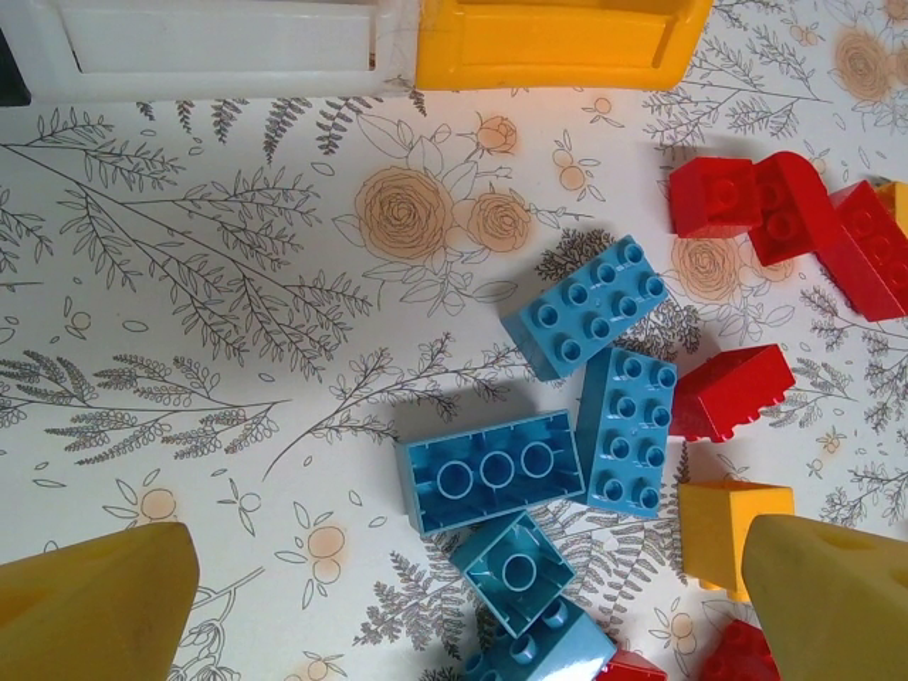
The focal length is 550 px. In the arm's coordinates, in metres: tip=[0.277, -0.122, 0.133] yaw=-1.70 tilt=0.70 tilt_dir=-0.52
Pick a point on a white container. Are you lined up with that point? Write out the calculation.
White container: pixel (213, 36)
Spot straight below the gripper: (369, 489)
Offset right in the picture ≈ -0.059 m
Offset up in the picture ≈ 0.143 m
Picture right, in the arm's axes = (cos(yaw), sin(yaw)) = (cos(-1.70), sin(-1.70)) = (-0.129, -0.992)
Picture up, in the arm's axes = (-sin(yaw), cos(yaw)) = (0.992, -0.129)
Move = offset right × picture right + offset up × picture up = -0.059 × (-0.129, -0.992) + 0.143 × (0.992, -0.129) = (0.149, 0.040) m
Goal = tip + move = (0.277, -0.122) + (0.149, 0.040) = (0.426, -0.082) m
Length of the move = √(0.149² + 0.040²) = 0.154 m
Lined up (within 0.02 m)? 0.154 ≥ 0.02, so no
